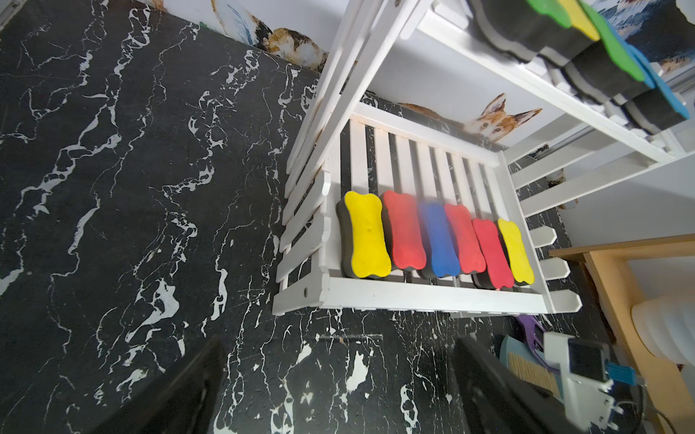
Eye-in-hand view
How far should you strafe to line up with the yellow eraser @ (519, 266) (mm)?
Right by 202mm

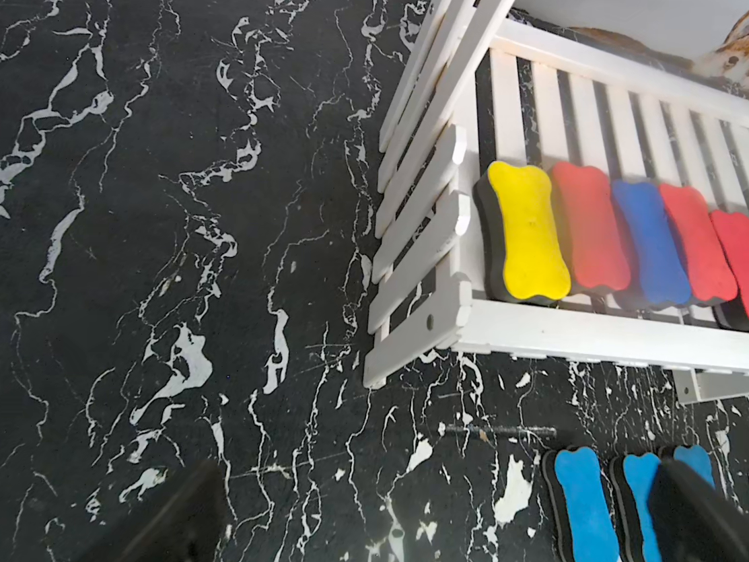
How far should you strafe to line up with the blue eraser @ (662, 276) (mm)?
Right by 120mm

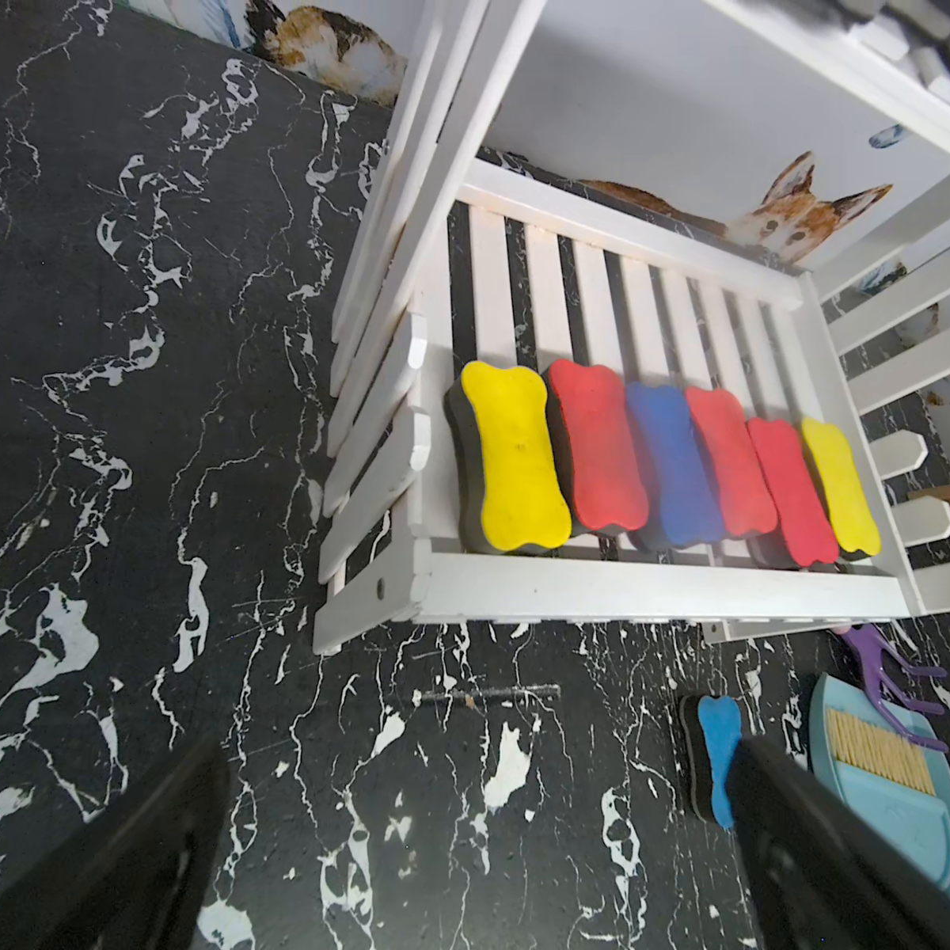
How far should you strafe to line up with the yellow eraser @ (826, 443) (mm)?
Right by 189mm

